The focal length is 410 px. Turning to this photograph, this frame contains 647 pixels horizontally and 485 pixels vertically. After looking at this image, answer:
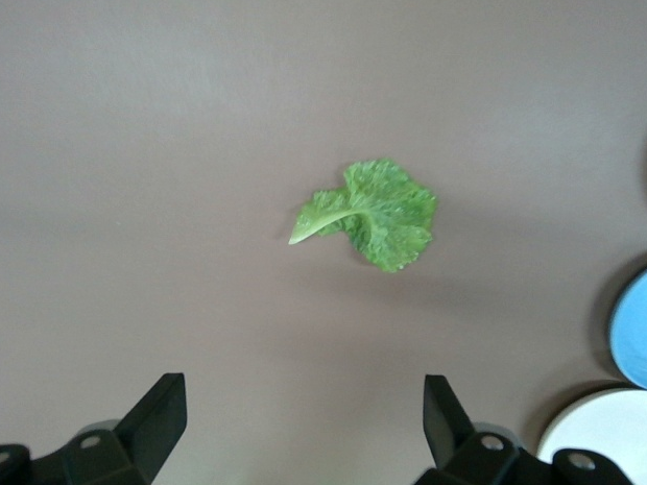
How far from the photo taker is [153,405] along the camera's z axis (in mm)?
126

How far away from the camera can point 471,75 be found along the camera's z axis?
442mm

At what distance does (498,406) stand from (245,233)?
1.368 feet

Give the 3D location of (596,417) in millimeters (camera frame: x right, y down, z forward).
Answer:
(381, 245, 551)

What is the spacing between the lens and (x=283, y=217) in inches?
18.84

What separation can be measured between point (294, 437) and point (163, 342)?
0.222m

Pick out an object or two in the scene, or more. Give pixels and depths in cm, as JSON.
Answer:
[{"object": "lettuce", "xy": [370, 215], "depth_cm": 46.5}]

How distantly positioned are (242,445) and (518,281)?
1.419 feet

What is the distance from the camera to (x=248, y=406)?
544 millimetres

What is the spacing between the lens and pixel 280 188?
1.541ft

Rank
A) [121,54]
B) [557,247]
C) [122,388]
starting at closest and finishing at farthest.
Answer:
[121,54] → [557,247] → [122,388]

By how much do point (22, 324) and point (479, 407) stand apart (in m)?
0.608

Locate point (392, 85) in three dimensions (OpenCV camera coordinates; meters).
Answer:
(0.076, -0.173, 0.443)

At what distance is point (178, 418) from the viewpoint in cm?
14.6

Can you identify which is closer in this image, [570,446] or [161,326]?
[161,326]

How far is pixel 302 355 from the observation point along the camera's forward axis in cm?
52.6

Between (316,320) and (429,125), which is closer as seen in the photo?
(429,125)

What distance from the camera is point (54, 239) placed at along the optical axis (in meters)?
0.480
